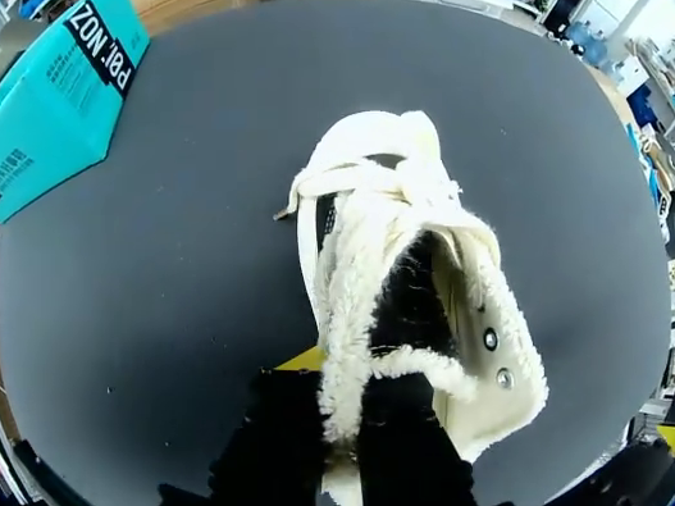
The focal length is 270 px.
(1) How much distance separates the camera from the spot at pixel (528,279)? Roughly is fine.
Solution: 0.18 metres
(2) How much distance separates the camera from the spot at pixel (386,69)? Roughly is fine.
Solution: 0.22 metres
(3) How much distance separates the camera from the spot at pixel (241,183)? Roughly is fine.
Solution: 0.19 metres
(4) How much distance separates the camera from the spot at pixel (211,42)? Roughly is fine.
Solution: 0.23 metres
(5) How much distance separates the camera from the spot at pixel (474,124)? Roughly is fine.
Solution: 0.21 metres
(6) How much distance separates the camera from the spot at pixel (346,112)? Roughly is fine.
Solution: 0.21 metres
